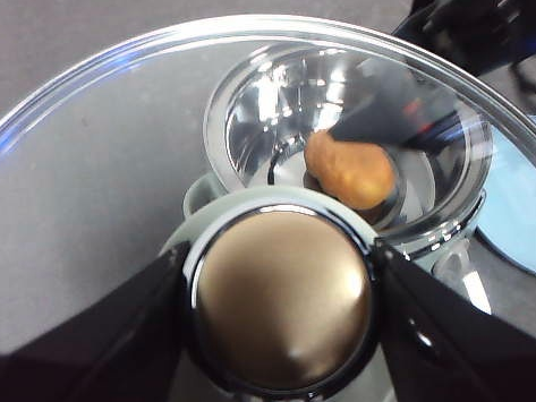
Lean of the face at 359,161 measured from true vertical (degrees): 75 degrees
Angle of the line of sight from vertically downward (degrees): 31 degrees
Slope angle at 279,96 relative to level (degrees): 73 degrees
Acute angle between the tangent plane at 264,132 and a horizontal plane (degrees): 53 degrees
